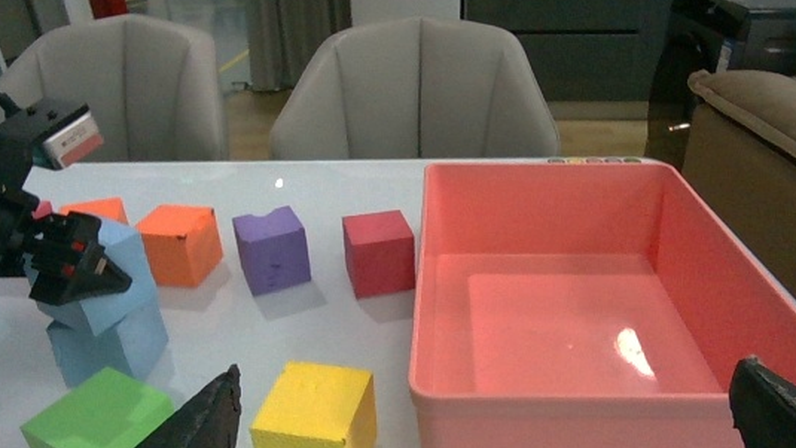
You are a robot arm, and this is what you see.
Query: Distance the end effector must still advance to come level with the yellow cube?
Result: 17.5 centimetres ahead.
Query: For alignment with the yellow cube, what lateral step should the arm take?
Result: From here, 6.7 centimetres to the left.
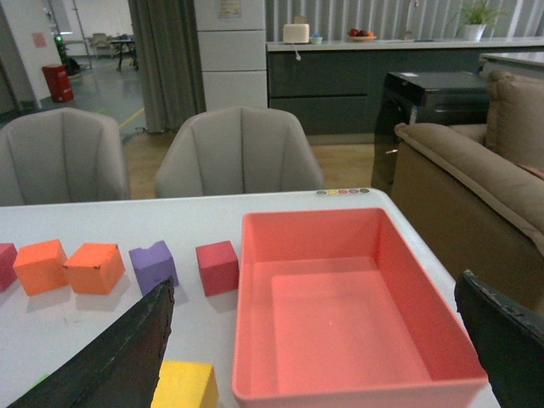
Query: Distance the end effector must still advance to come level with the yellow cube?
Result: 13.4 centimetres ahead.
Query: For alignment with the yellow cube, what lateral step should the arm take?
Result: From here, 9.6 centimetres to the left.
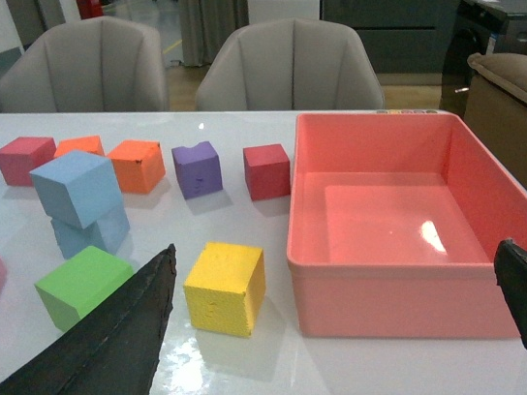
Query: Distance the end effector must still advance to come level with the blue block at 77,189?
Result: 26.8 centimetres ahead.
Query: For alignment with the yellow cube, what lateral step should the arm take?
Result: From here, 6.5 centimetres to the left.
